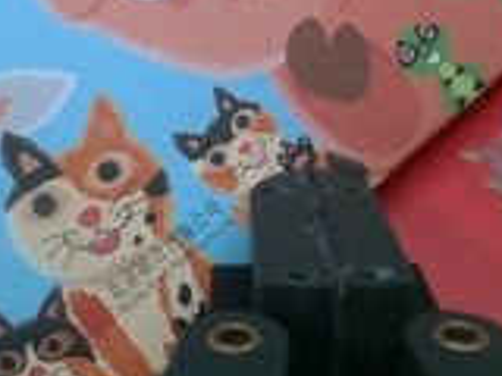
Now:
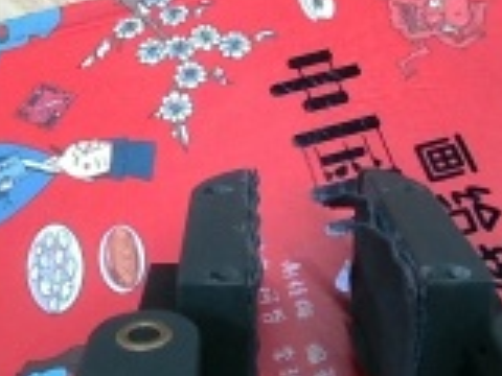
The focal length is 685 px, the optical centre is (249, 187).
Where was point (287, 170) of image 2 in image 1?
hidden
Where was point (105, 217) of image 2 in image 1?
out of view
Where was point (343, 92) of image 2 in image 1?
out of view
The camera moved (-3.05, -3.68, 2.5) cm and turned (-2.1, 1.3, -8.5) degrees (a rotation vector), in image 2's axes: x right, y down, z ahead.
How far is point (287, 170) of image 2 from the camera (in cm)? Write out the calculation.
Same point in image 1: hidden, so can't triangulate
Depth ≈ 12.5 cm
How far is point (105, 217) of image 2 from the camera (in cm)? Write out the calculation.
Same point in image 1: out of view, so can't triangulate
Depth ≈ 12.5 cm
